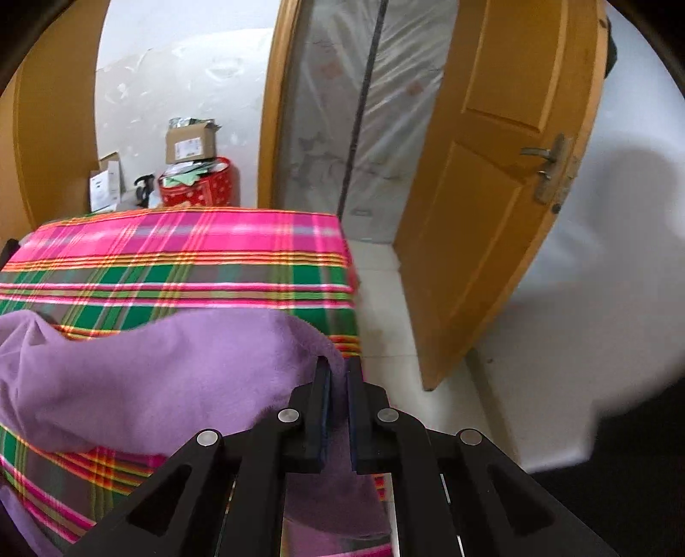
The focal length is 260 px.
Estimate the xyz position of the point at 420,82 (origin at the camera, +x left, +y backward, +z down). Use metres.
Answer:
(-0.418, -1.023, -1.123)

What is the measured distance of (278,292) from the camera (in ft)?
0.943

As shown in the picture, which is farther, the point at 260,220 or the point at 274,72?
the point at 274,72

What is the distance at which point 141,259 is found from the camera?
0.942 ft

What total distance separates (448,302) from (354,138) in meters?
0.982

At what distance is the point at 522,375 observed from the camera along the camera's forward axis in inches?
31.14

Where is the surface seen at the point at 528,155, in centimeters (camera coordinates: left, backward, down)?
(-48.7, -49.0, -36.4)

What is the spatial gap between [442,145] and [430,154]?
161 mm

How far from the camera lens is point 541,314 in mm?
745

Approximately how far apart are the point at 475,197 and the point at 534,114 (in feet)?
1.225

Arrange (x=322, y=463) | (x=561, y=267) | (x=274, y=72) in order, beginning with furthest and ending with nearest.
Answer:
(x=274, y=72)
(x=561, y=267)
(x=322, y=463)

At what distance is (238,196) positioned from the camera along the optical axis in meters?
1.122

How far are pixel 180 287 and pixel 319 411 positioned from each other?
263 millimetres

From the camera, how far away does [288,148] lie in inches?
48.68

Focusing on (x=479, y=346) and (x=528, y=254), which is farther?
(x=479, y=346)

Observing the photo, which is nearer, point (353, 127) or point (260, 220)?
point (260, 220)

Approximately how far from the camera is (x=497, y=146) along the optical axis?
2.046 ft

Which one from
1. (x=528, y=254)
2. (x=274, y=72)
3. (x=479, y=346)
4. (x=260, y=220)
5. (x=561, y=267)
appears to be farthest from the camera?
(x=479, y=346)

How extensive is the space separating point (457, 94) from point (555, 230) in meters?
0.734

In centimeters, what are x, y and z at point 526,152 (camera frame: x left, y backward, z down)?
(-48.6, -49.5, -37.4)

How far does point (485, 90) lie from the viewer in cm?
63.8

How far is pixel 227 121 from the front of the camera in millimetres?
879

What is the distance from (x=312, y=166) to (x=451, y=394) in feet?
4.390
